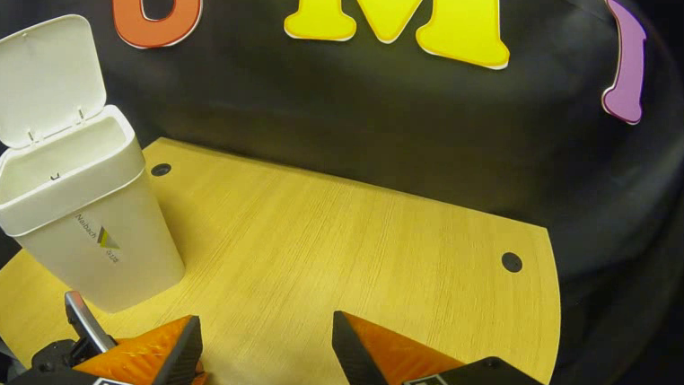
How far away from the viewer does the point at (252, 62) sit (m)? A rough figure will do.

0.46m

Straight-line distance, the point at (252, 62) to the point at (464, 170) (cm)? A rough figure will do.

46cm

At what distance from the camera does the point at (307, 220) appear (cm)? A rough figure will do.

55cm

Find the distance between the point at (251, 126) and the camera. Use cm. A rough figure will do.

58cm

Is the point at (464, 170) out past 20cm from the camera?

yes

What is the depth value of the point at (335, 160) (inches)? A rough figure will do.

24in

